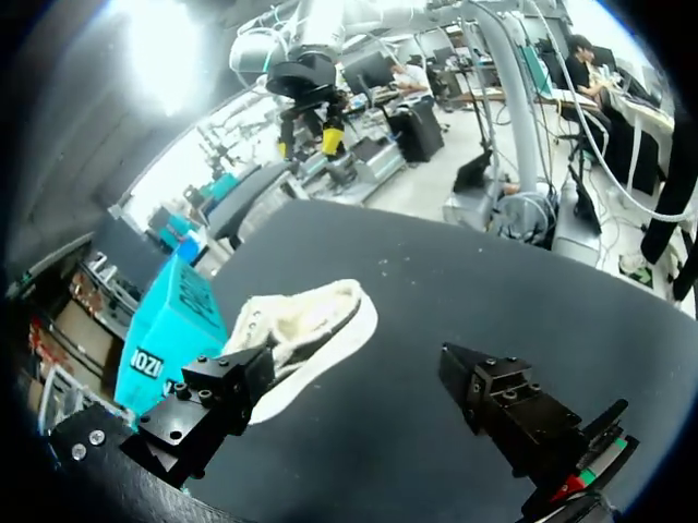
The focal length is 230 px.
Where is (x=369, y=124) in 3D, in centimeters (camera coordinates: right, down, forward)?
(16.0, -173.9, 241.4)

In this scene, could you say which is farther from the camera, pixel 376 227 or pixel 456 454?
pixel 376 227

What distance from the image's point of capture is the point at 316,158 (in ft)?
9.767

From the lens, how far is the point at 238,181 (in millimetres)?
2335

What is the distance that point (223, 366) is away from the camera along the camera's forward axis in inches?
2.65

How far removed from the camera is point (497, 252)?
256 millimetres

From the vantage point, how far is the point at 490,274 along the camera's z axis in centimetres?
24.4

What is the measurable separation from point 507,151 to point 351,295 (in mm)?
2158

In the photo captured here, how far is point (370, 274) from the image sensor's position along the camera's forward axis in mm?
339

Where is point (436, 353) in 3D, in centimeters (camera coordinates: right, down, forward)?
(8.4, 8.9, 21.8)

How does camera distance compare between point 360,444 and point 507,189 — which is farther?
point 507,189

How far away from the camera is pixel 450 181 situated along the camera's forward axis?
5.415ft

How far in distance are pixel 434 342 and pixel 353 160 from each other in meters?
2.036

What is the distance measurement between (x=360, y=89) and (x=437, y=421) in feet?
8.163

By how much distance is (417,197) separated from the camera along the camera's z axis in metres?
1.709

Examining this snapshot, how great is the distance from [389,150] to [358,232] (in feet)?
6.063

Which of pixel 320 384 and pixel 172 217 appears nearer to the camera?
pixel 320 384

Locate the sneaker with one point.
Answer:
[300,332]
